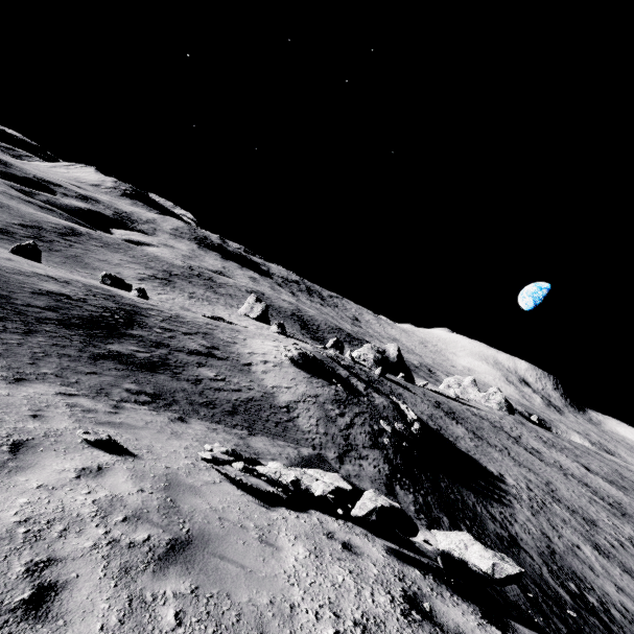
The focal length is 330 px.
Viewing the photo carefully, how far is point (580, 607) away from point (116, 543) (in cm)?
2141

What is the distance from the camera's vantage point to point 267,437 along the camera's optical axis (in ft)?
44.8

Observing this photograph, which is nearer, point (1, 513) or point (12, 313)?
point (1, 513)

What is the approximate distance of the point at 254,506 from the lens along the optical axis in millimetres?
6126

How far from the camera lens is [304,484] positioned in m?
6.45

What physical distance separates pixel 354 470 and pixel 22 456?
13515mm

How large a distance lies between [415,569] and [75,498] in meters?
4.94

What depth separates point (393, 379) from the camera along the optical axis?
172ft

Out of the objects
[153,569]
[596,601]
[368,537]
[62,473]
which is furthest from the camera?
[596,601]

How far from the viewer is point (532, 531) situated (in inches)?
856

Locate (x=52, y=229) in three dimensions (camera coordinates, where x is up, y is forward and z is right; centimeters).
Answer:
(1588, 6203, -4834)

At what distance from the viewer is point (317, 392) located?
2292 centimetres

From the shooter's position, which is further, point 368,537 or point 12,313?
point 12,313

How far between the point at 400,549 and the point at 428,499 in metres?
13.5

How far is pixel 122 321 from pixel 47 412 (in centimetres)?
1230

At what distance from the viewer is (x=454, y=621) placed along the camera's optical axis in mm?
4103

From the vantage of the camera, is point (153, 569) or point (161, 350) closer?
point (153, 569)

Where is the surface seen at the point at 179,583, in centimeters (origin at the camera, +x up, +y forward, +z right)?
(-275, 342, -142)

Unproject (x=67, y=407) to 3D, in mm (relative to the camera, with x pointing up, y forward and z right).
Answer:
(-1937, 7084, -5256)

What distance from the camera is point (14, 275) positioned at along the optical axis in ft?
52.5

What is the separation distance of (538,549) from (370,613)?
73.1 ft

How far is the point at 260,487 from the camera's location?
7.23 m

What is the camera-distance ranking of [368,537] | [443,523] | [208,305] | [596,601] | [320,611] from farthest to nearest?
[208,305], [596,601], [443,523], [368,537], [320,611]
